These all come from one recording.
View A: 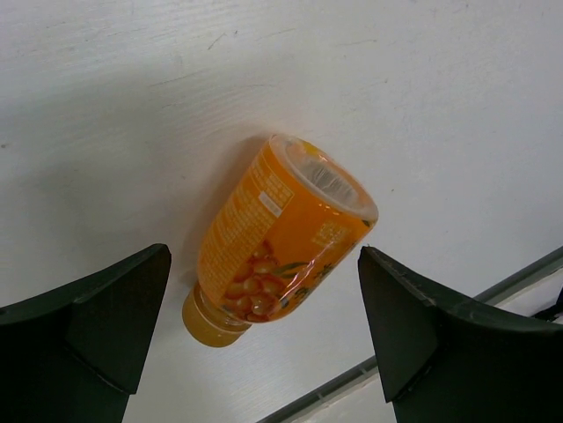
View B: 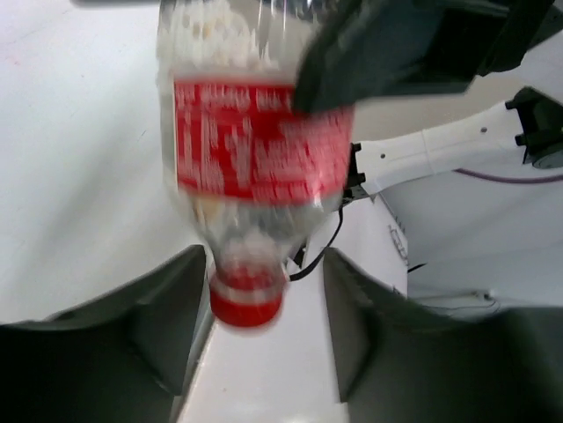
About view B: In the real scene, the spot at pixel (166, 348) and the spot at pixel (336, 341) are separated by 5.3 cm, point to point.
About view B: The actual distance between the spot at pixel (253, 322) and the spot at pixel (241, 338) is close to 32.9 cm.
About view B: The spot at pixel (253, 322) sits 13.1 cm from the camera.
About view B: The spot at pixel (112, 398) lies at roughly 7.1 cm from the camera.
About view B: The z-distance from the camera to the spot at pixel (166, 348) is 10.1 cm.
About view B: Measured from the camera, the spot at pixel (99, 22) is 37.8 cm away.
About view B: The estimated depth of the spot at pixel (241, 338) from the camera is 43.7 cm.
